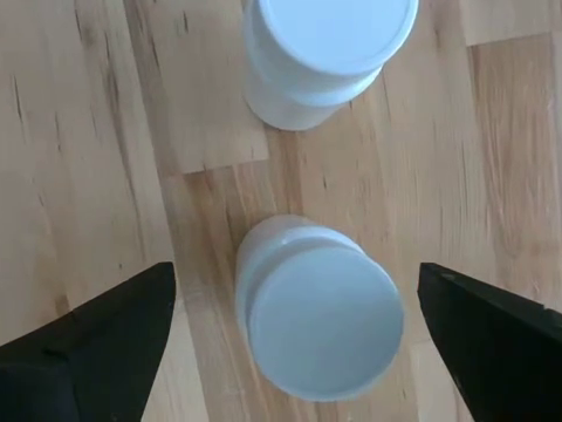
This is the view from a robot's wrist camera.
Estimate the distance between the camera and the surface at <4, 53>.
Answer:
approximately 13.6 cm
Estimate the camera's range to the surface at <430, 149>.
Answer:
approximately 15.5 cm
distance from camera to the surface at <64, 290>?
Answer:
approximately 14.1 cm
What's the camera's distance to the surface at <418, 205>?
Answer:
approximately 15.5 cm
I want to know how far the surface at <430, 149> is from the surface at <4, 53>.
Answer:
approximately 16.7 cm
